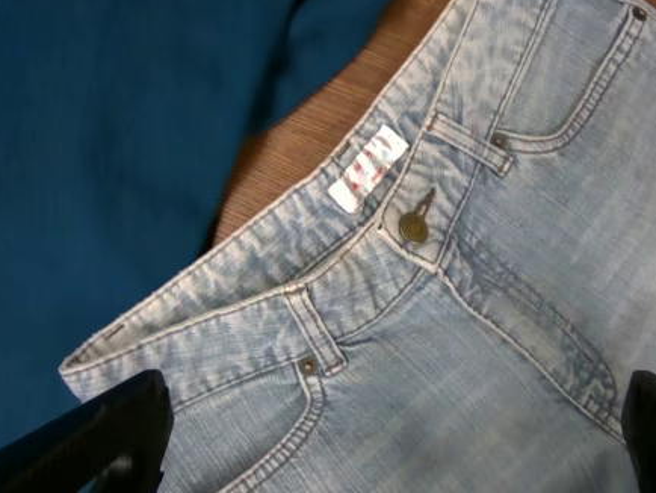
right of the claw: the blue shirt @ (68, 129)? Nope
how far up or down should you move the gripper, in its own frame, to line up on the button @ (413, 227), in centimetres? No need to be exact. Shift 5cm down.
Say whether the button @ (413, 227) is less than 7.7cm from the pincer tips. Nope
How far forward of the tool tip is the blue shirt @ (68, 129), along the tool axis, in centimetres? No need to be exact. Looks like 14cm.
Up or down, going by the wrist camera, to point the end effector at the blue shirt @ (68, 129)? Move the hand up.
